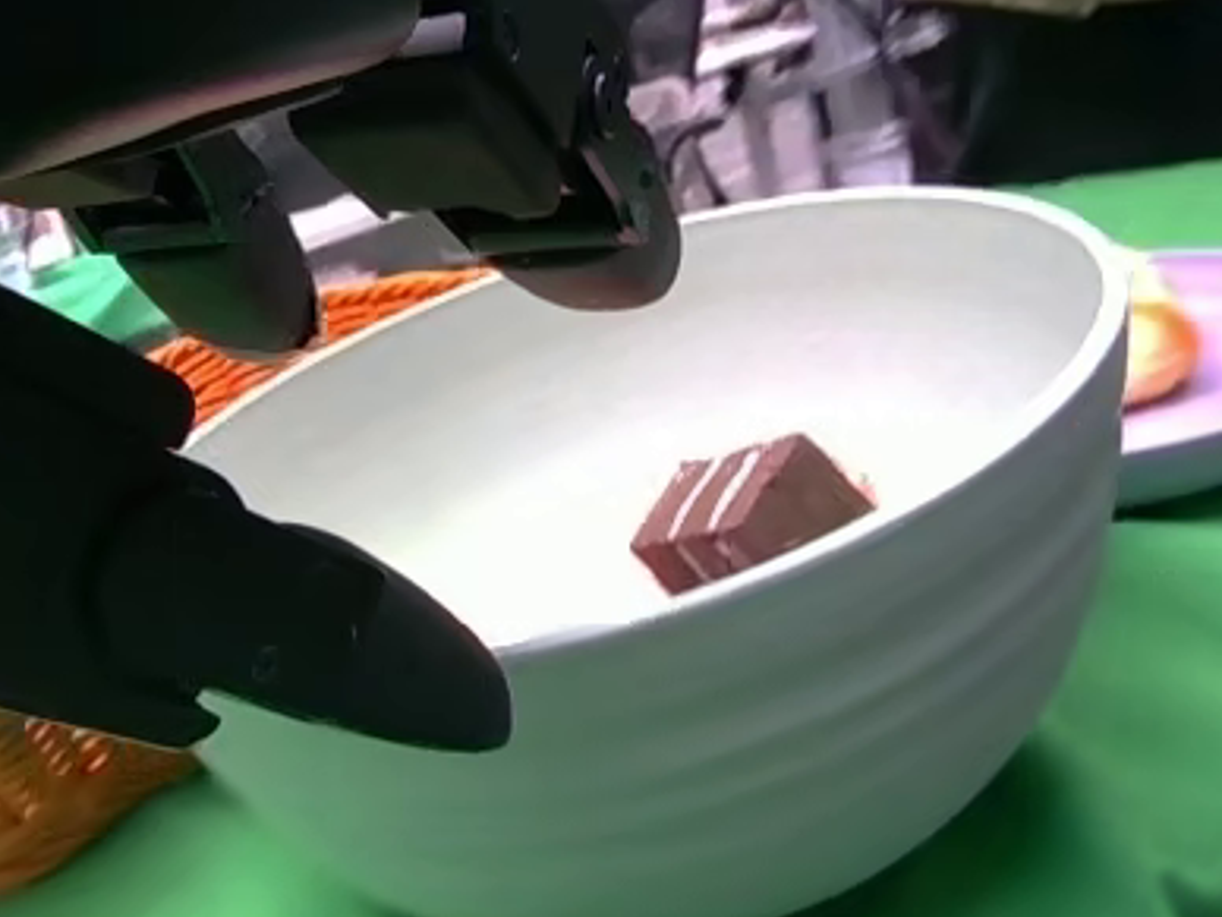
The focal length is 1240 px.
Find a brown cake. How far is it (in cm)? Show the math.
Location: (748, 505)
Endpoints: (630, 548), (839, 468)
Size in pixels = √((839 − 630)² + (548 − 468)²) = 224 px
Real size ≈ 4.4 cm
Depth = focal length × real size ÷ size in pixels = 1240 × 4.4 ÷ 224 = 24.4 cm
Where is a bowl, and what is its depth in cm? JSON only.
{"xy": [807, 685], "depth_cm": 16.8}
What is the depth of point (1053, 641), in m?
0.196
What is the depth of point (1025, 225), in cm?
25.0
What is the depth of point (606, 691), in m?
0.163
